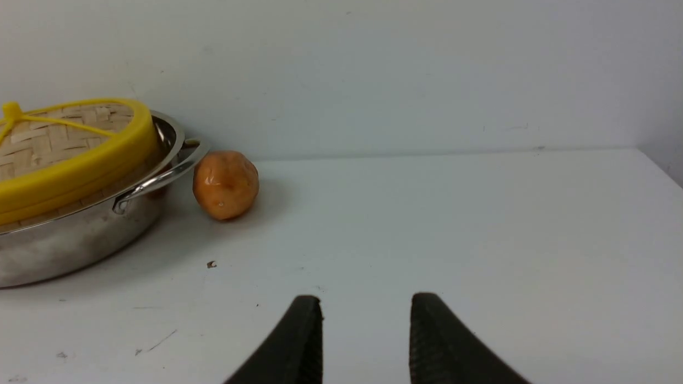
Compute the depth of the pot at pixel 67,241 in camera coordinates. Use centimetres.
37.8
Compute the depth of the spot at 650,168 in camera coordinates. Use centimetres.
49.9
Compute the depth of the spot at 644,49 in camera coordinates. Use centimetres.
49.3
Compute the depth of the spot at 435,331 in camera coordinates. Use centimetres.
9.4
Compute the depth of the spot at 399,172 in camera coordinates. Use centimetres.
53.1
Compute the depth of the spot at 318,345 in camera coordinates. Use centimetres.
10.3
